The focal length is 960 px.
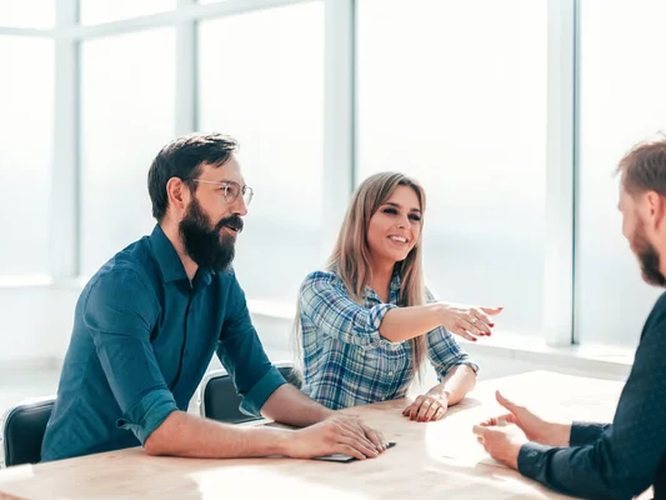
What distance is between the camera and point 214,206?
2510 mm

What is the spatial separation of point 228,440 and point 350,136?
3289 mm

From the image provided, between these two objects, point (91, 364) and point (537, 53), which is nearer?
point (91, 364)

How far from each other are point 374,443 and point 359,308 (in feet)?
2.36

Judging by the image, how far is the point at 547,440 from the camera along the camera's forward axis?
2055 mm

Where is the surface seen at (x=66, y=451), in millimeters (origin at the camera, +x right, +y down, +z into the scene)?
(-641, 486, 2330)

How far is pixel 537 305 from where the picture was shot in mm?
4302

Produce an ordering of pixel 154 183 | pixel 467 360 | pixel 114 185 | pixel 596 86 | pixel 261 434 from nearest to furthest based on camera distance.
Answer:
1. pixel 261 434
2. pixel 154 183
3. pixel 467 360
4. pixel 596 86
5. pixel 114 185

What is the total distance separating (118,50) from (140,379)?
16.6 feet

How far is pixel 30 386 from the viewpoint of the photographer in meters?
6.44

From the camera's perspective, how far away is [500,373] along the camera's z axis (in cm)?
426

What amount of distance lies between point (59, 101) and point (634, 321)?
15.5 ft

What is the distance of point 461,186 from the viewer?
15.0 feet

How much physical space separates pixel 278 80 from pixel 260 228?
0.88 metres

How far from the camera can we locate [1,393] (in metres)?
6.26

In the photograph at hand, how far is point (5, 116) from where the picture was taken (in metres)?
6.96

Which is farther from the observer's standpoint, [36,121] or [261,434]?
[36,121]

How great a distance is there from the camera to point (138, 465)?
2.00m

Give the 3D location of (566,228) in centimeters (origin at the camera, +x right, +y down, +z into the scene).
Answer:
(100, -9, 411)

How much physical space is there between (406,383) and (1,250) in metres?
4.75

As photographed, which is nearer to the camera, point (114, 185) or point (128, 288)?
point (128, 288)

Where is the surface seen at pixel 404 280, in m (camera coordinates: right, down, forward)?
(0.23, 0.10, 3.17)

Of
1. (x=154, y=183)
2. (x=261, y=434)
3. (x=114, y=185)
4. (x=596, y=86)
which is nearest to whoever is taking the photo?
(x=261, y=434)
